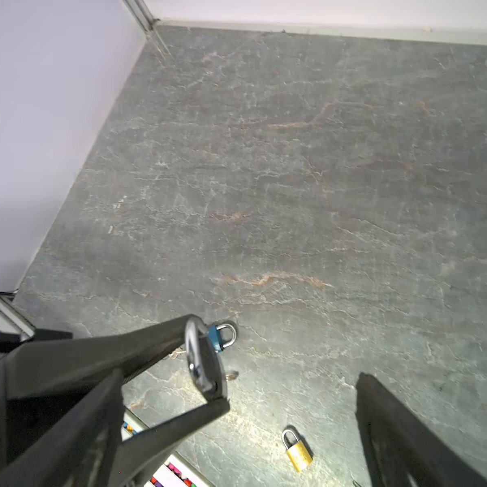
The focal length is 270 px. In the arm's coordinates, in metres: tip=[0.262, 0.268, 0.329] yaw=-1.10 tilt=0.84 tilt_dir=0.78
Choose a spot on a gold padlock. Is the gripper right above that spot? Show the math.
Gold padlock: pixel (298, 453)
Going straight down, the gripper lands at: (311, 346)
Error right in the image ≈ -0.027 m
Error up in the image ≈ -0.119 m
Image right, in the arm's axes = (cos(yaw), sin(yaw)) = (cos(-1.10), sin(-1.10)) = (0.454, -0.891)
Image up, in the arm's axes = (-sin(yaw), cos(yaw)) = (0.891, 0.454)
Move = error right × image right + error up × image up = -0.027 × (0.454, -0.891) + (-0.119) × (0.891, 0.454) = (-0.118, -0.030) m
Target = tip + move = (0.262, 0.268) + (-0.118, -0.030) = (0.144, 0.238) m
Length of the move = √((-0.118)² + (-0.030)²) = 0.122 m
Lined up (within 0.02 m)? 0.122 ≥ 0.02, so no
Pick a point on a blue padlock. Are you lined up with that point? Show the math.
Blue padlock: pixel (225, 322)
Going straight down, the gripper lands at: (311, 346)
Error right in the image ≈ -0.129 m
Error up in the image ≈ 0.033 m
Image right, in the arm's axes = (cos(yaw), sin(yaw)) = (cos(-1.10), sin(-1.10)) = (0.454, -0.891)
Image up, in the arm's axes = (-sin(yaw), cos(yaw)) = (0.891, 0.454)
Move = error right × image right + error up × image up = -0.129 × (0.454, -0.891) + 0.033 × (0.891, 0.454) = (-0.029, 0.130) m
Target = tip + move = (0.262, 0.268) + (-0.029, 0.130) = (0.233, 0.398) m
Length of the move = √((-0.029)² + 0.130²) = 0.133 m
Lined up (within 0.02 m)? 0.133 ≥ 0.02, so no
